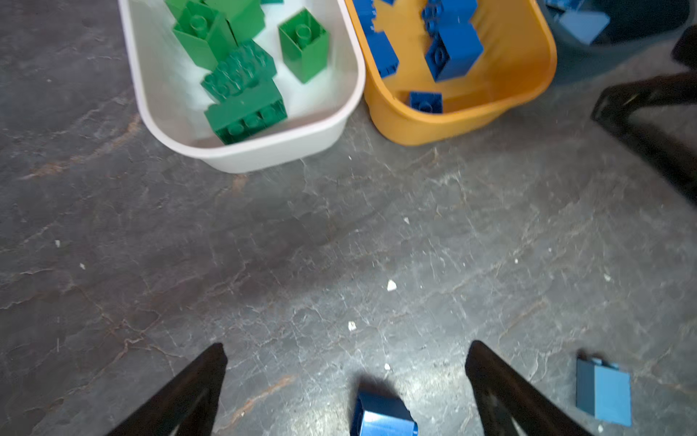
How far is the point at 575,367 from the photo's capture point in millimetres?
225

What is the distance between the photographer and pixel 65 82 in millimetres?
236

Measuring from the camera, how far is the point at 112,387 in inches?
7.60

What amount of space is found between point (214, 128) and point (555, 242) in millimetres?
335

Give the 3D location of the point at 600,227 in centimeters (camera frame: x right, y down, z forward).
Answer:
(26.3, 1.1, 25.3)

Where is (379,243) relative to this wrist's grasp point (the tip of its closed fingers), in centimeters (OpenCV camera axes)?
(3.3, -2.7, 13.7)

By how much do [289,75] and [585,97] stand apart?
33.6 cm

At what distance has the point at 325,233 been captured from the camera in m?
0.23

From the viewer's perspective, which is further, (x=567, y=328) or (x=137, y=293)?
(x=567, y=328)

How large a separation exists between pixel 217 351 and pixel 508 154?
297mm

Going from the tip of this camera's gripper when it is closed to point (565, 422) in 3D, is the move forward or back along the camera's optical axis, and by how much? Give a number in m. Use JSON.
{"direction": "back", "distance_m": 0.035}

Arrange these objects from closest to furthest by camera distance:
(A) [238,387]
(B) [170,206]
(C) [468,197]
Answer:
(A) [238,387], (B) [170,206], (C) [468,197]

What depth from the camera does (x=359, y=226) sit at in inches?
9.18

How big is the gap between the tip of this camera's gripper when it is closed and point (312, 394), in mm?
142

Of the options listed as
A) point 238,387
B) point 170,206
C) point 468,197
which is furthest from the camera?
point 468,197

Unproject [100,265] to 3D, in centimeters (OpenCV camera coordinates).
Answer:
(-21.0, 3.9, 20.9)

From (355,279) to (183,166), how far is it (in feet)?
0.62

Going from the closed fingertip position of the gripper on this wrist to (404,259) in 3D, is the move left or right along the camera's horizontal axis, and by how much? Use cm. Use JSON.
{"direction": "right", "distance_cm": 5.6}

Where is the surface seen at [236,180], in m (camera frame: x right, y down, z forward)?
(-0.103, -0.032, 0.232)

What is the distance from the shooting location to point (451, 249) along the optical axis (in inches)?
9.28

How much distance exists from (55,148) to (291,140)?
233 millimetres

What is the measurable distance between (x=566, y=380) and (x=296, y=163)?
0.31 metres

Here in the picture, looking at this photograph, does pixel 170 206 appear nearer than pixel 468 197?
Yes

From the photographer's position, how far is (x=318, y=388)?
204 mm

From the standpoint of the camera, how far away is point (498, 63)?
0.840 ft

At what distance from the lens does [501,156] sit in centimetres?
25.9
